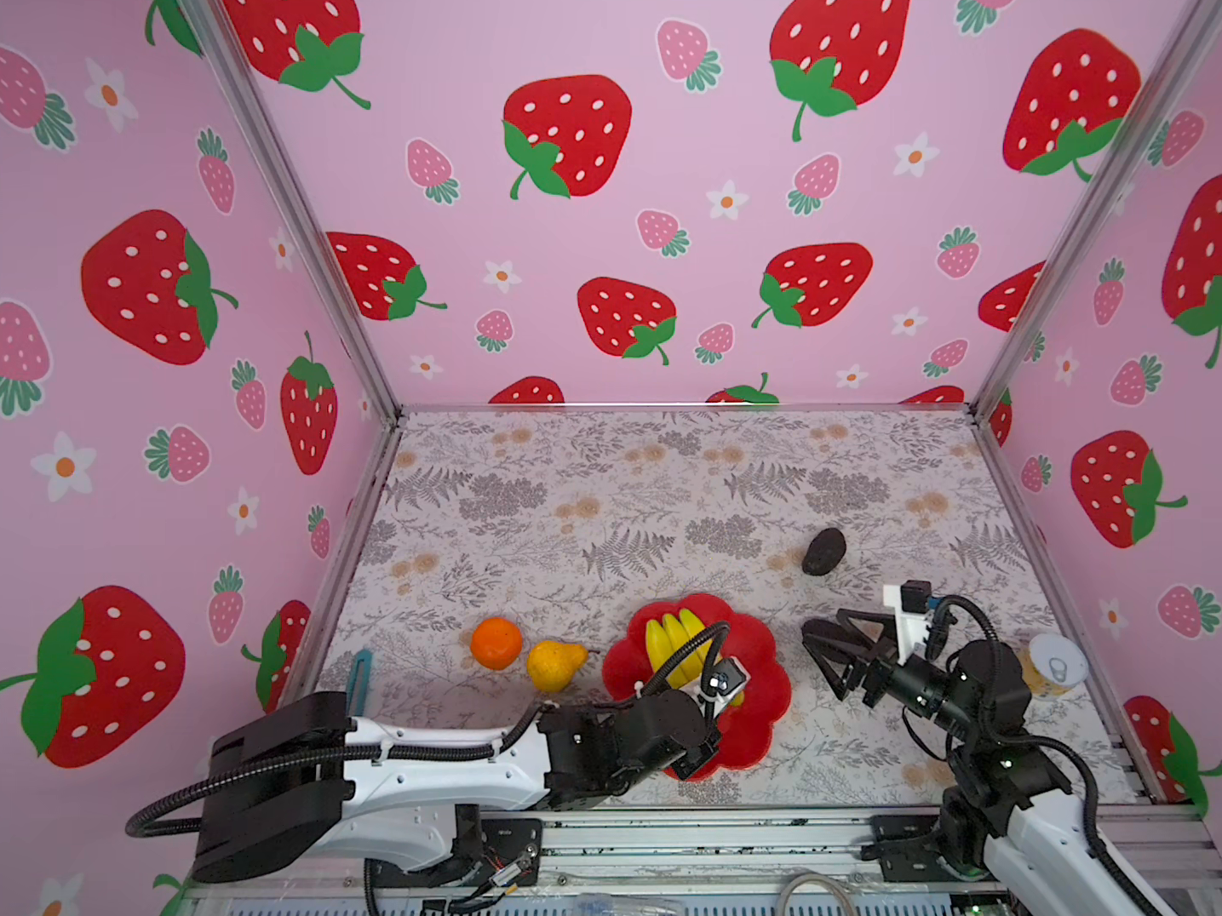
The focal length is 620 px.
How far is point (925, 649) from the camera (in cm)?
71.0
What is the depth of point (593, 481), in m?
1.13
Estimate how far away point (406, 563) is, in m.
1.02
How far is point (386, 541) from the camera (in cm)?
104.7
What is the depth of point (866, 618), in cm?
80.1
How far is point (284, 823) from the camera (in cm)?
41.1
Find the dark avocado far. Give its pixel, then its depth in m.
(825, 550), 0.995 m
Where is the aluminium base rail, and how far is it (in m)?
(542, 873), 0.743 m
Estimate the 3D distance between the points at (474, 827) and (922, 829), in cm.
53.6
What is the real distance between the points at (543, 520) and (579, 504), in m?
0.07
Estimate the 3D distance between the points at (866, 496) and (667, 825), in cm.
62.9
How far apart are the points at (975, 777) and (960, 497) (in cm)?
59.5
